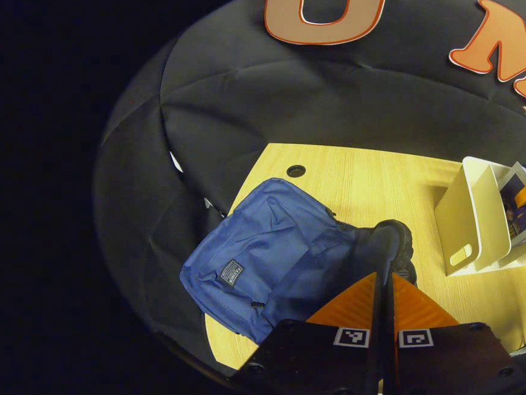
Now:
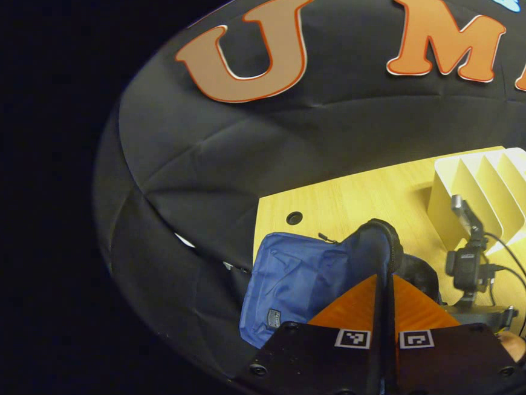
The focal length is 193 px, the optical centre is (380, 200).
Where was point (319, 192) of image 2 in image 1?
[331, 155]
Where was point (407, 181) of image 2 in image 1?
[423, 174]
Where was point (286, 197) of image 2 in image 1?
[295, 149]
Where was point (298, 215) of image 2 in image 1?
[301, 169]
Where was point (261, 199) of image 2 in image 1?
[270, 144]
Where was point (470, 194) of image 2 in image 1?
[488, 203]
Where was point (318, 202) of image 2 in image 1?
[327, 163]
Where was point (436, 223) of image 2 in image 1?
[440, 223]
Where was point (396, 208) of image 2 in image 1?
[405, 196]
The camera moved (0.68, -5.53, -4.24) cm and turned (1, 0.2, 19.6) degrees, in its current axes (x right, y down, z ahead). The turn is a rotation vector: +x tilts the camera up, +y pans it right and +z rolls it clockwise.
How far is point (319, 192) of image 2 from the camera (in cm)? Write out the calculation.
In image 1: (331, 155)
Lens distortion: too large to triangulate
Estimated depth ≈ 63.0 cm
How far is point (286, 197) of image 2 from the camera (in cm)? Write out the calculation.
In image 1: (295, 149)
Lens distortion: too large to triangulate
Estimated depth ≈ 61.7 cm
